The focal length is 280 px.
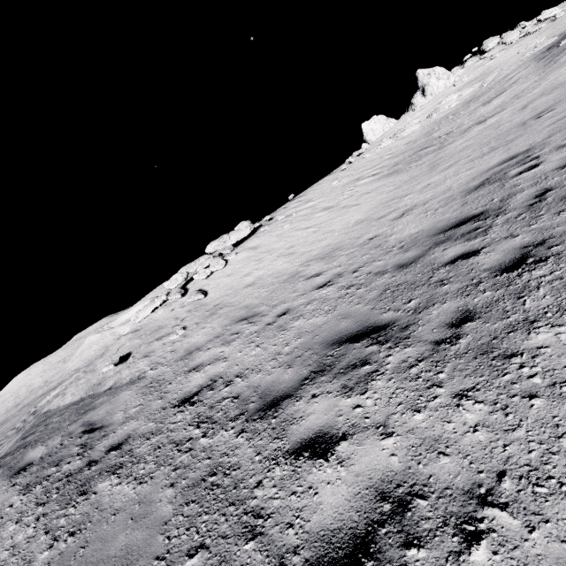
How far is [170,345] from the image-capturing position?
345 inches

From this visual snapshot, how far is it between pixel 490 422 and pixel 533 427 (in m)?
0.27

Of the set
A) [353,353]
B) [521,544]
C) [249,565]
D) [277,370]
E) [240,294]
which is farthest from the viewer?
[240,294]

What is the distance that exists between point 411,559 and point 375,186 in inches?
612

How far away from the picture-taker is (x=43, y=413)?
34.4 feet

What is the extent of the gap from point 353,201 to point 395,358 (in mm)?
12327

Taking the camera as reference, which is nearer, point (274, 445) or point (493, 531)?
point (493, 531)

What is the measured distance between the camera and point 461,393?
8.72 ft

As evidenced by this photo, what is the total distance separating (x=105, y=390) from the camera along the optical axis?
8516 mm

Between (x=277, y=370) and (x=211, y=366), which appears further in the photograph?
(x=211, y=366)

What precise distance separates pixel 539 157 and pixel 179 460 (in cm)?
1041

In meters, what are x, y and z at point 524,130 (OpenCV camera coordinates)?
(8.63, -5.44, 10.09)

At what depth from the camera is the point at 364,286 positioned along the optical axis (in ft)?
20.6

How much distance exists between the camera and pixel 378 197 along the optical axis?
526 inches

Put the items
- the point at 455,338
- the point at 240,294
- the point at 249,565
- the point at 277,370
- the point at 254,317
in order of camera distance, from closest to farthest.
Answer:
the point at 249,565 → the point at 455,338 → the point at 277,370 → the point at 254,317 → the point at 240,294

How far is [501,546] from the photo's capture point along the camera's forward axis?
1.67m

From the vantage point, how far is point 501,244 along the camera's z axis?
185 inches

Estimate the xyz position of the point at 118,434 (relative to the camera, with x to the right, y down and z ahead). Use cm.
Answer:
(-307, 284, 530)

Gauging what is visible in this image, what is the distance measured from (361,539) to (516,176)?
854 centimetres

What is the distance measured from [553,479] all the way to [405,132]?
2479 centimetres

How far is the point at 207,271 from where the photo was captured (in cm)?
1369

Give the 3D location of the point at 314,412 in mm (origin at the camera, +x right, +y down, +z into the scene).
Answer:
(385, 1587, 3467)

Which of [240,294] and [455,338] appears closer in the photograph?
[455,338]
